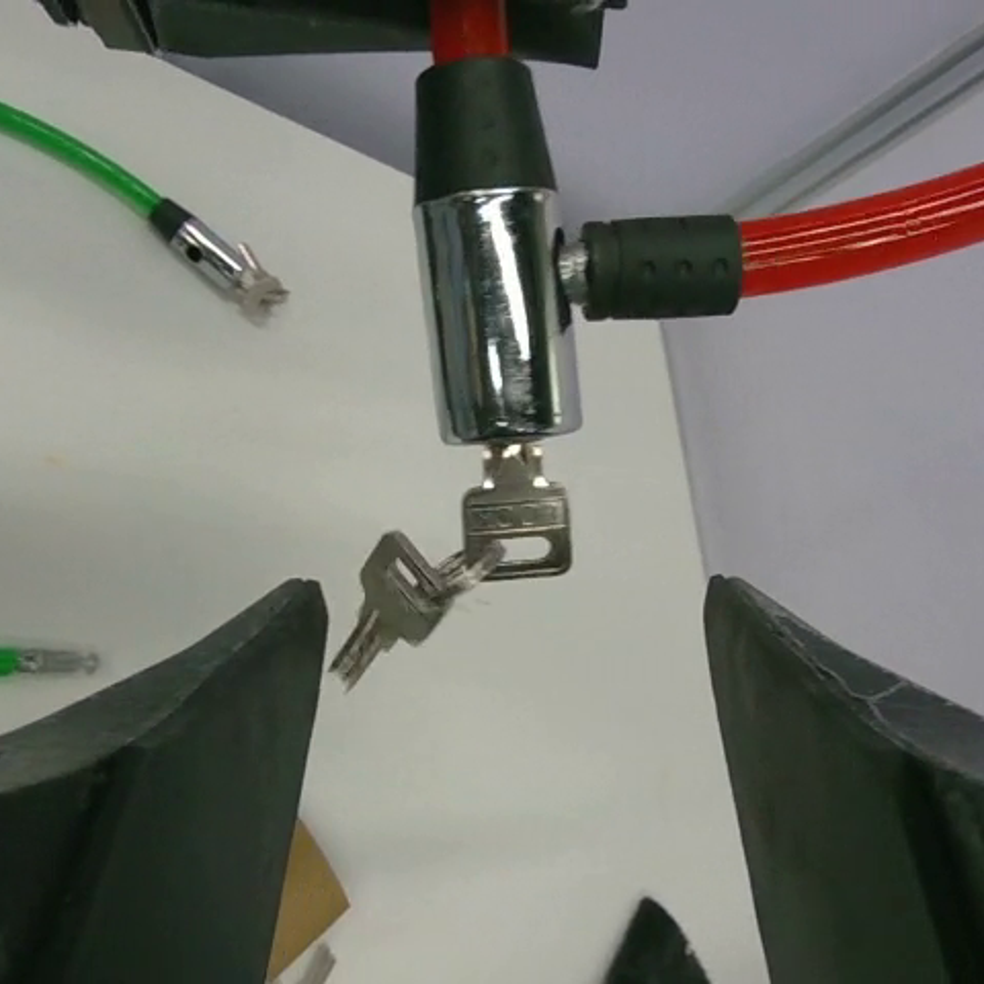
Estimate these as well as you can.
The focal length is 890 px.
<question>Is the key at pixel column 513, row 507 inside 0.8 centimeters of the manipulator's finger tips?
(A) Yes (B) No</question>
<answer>B</answer>
